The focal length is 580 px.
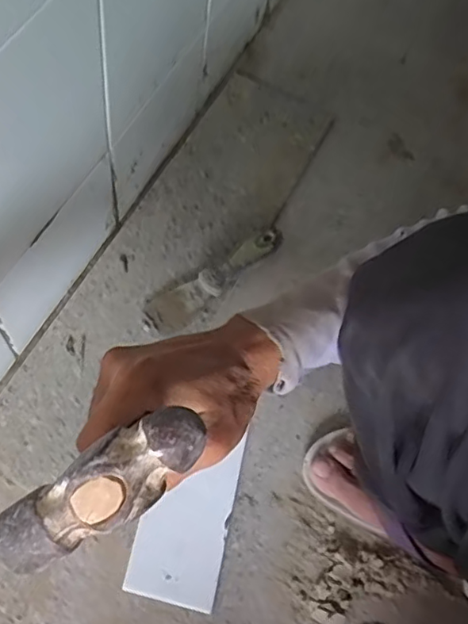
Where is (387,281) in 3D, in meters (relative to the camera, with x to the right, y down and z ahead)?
(0.066, -0.013, 0.266)

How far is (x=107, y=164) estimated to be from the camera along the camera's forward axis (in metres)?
0.572

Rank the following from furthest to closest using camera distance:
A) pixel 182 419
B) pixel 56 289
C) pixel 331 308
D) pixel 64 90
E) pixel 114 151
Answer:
pixel 56 289, pixel 114 151, pixel 64 90, pixel 331 308, pixel 182 419

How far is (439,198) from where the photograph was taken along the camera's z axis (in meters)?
0.776

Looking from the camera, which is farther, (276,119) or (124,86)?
(276,119)

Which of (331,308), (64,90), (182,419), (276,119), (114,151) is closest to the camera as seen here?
(182,419)

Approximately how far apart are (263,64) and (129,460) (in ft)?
2.267

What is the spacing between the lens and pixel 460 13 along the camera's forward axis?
3.046 feet

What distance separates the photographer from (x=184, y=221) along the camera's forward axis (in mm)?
683

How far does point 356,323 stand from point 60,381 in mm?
397

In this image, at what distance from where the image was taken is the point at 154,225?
676mm

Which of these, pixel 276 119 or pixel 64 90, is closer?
pixel 64 90

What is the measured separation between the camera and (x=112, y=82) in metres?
0.489

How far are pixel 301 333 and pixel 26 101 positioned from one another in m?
0.341

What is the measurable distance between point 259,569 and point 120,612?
13.9 centimetres

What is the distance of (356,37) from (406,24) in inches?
2.89

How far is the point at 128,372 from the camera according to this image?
298 mm

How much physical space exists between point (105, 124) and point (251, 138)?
24.7 cm

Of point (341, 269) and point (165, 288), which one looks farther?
point (165, 288)

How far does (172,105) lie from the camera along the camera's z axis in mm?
662

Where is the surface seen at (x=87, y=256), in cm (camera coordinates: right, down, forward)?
(-16.5, -6.2, 63.4)

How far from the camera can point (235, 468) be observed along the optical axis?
0.584m

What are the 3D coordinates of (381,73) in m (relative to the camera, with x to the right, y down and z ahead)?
(0.202, -0.334, 0.860)
